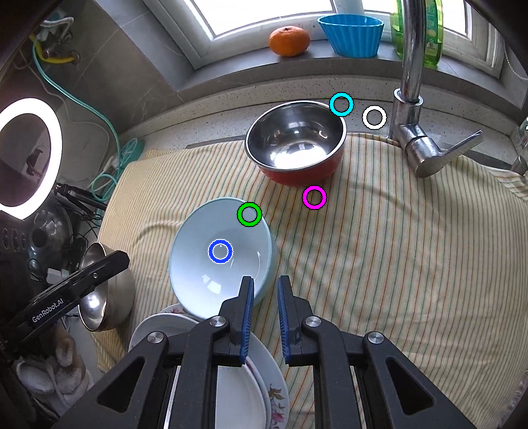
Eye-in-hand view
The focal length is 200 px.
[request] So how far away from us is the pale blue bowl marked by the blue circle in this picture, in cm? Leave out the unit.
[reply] 19.8
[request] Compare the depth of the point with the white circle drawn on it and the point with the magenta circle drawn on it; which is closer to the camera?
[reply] point with the magenta circle drawn on it
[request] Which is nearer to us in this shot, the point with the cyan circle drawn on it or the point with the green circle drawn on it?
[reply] point with the green circle drawn on it
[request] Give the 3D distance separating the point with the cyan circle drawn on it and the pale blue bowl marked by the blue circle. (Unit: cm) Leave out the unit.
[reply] 31.8
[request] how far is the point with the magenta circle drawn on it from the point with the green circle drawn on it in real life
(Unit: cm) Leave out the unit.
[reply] 8.3
